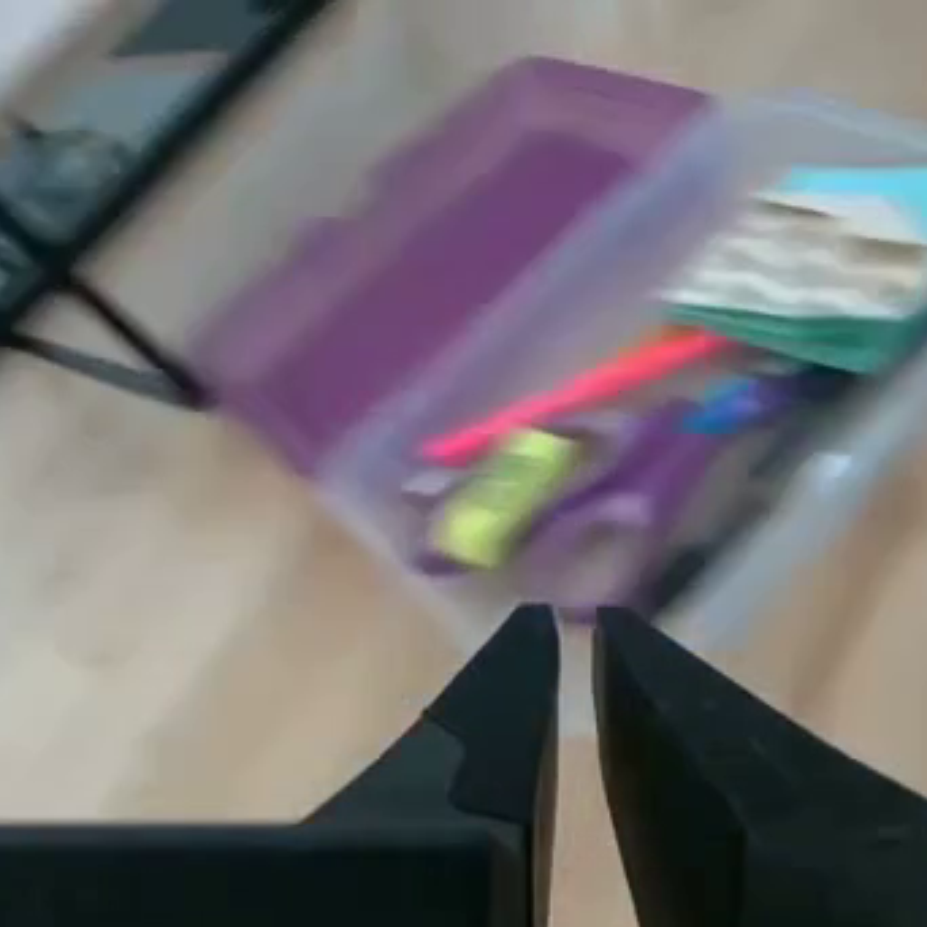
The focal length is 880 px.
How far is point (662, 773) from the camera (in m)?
0.075
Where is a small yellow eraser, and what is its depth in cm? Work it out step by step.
Location: (516, 486)
Edge pixels: (455, 558), (553, 434)
Apparent size = √((553 - 455)² + (558 - 434)²) = 158 px
True size ≈ 4.9 cm
Distance from the camera = focal length × true size / apparent size = 880 × 4.9 / 158 = 27.3 cm
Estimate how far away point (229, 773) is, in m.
0.269
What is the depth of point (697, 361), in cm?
28.3
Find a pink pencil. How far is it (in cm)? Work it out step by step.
Location: (665, 356)
Edge pixels: (428, 460), (716, 334)
Apparent size = √((716 - 428)² + (460 - 334)²) = 314 px
True size ≈ 10.2 cm
Distance from the camera = focal length × true size / apparent size = 880 × 10.2 / 314 = 28.6 cm
